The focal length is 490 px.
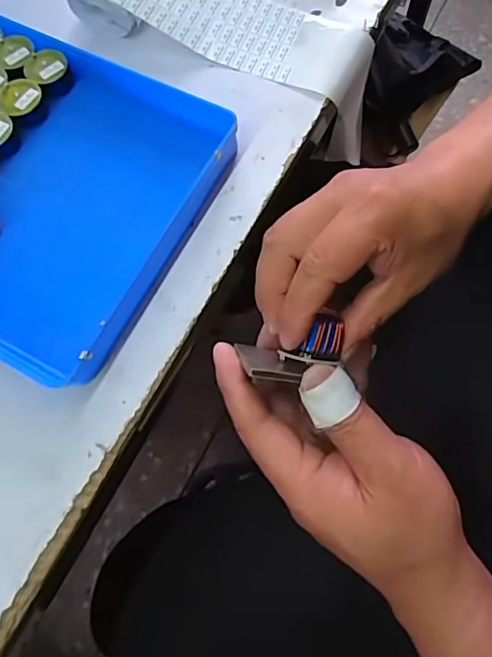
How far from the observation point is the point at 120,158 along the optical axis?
41.2 cm

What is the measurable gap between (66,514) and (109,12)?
399 millimetres

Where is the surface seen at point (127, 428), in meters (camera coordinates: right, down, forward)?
(-0.074, 0.057, 0.374)

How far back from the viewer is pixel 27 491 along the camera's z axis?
1.237 feet

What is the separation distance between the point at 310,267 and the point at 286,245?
0.89 inches

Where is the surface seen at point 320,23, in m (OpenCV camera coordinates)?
(0.073, -0.298, 0.410)

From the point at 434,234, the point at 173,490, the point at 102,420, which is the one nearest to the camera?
the point at 434,234

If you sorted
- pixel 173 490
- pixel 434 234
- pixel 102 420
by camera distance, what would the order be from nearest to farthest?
pixel 434 234 < pixel 102 420 < pixel 173 490

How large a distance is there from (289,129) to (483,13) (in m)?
1.283

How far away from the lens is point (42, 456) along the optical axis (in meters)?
0.380

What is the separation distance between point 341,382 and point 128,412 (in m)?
0.173

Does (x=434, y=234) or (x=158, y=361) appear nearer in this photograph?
(x=434, y=234)

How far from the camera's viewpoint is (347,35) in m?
0.406

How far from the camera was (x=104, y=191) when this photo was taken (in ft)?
1.343

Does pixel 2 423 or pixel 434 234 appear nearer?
pixel 434 234

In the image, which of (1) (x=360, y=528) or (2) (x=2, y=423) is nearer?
(1) (x=360, y=528)

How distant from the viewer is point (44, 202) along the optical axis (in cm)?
40.3

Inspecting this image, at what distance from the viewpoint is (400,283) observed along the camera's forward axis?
26.0 centimetres

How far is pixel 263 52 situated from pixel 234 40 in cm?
3.2

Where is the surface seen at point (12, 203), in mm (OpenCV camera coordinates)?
(-180, -105, 398)

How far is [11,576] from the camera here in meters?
0.370

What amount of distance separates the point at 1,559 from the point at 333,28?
18.75 inches

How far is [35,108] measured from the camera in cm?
40.0
